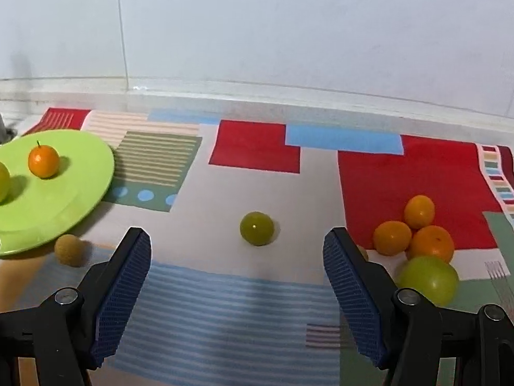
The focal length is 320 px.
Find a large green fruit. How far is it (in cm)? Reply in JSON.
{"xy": [428, 279], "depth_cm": 18.6}
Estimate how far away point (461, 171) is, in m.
0.35
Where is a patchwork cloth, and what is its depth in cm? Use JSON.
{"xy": [259, 313], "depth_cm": 21.4}
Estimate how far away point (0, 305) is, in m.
0.19
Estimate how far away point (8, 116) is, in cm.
48.8
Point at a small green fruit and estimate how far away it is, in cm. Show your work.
Position in the image: (257, 228)
Edge pixels: (239, 223), (275, 235)
Apparent size = sqrt((275 - 239)^2 + (235 - 223)^2) = 38 px
Actual size ≈ 3.3 cm
Depth = focal length * actual size / apparent size = 320 * 3.3 / 38 = 27.8 cm
